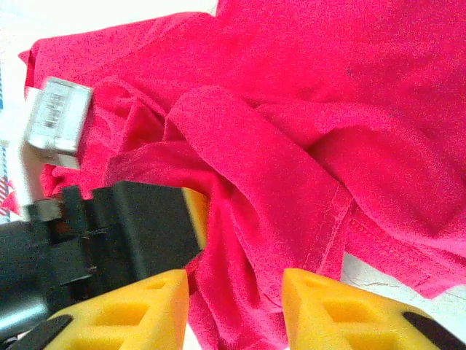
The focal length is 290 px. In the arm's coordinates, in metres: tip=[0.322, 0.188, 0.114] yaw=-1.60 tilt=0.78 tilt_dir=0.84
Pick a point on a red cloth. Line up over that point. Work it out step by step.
Red cloth: pixel (313, 116)
Spot straight below the gripper: (304, 248)
Gap right in the picture ≈ -0.003 m
Gap up in the picture ≈ 0.068 m
Picture right, in the arm's axes = (cos(yaw), sin(yaw)) = (cos(-1.60), sin(-1.60)) = (-0.029, -1.000)
Picture up, in the arm's axes = (-sin(yaw), cos(yaw)) = (1.000, -0.029)
Move = gap right × picture right + gap up × picture up = -0.003 × (-0.029, -1.000) + 0.068 × (1.000, -0.029) = (0.068, 0.001) m
New position = tip + move = (0.322, 0.188) + (0.068, 0.001) = (0.390, 0.189) m
Distance to move = √(0.068² + 0.001²) = 0.068 m
Already lined up (within 0.02 m)? 0.068 ≥ 0.02, so no
